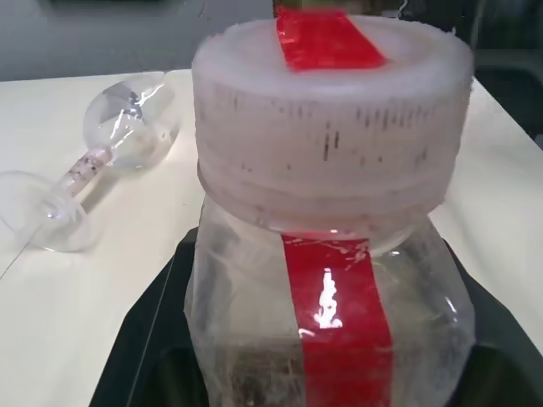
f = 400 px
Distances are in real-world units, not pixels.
The point at (x=97, y=112) is how far from the point at (x=39, y=205)? Answer: 96 mm
Estimate the camera's range to the point at (x=537, y=300). Answer: 204 mm
Estimate depth: the point at (x=115, y=237). Answer: 278 mm
